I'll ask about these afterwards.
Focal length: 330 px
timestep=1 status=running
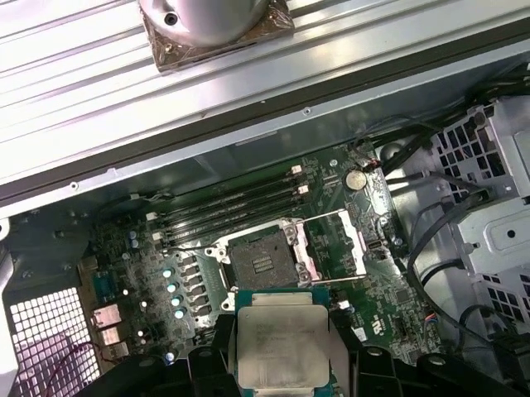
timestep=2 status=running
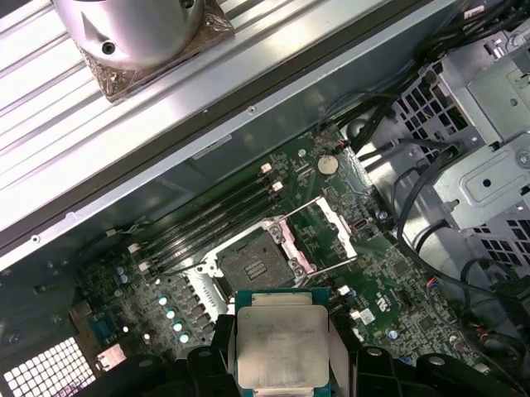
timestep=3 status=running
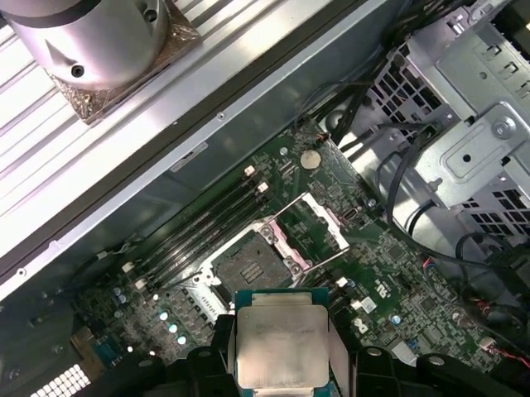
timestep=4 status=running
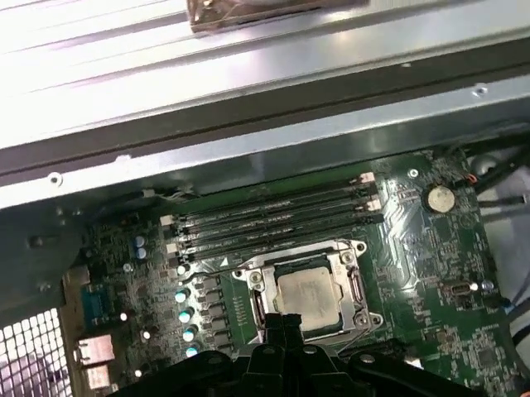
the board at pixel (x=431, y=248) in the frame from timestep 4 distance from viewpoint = 247 millimeters.
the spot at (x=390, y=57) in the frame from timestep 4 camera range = 280 millimeters.
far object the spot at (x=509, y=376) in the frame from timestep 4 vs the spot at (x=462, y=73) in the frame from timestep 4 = The spot at (x=509, y=376) in the frame from timestep 4.
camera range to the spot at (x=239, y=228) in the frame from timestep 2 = 323 millimeters.
